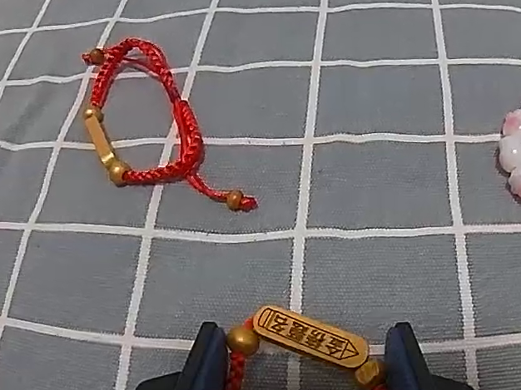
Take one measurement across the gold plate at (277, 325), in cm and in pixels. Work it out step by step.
Actual size ~ 3.0 cm
Edge pixels: (253, 317), (368, 357)
Size in the image = sqrt((368 - 253)**2 + (357 - 317)**2) = 122 px
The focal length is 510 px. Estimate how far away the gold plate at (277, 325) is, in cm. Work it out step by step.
Distance = focal length * actual size / size in the image = 510 * 3.0 / 122 = 12.5 cm
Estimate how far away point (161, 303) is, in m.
0.148
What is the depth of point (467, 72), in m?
0.187
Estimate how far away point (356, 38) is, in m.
0.200
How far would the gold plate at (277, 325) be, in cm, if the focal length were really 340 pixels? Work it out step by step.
Distance = focal length * actual size / size in the image = 340 * 3.0 / 122 = 8.4 cm
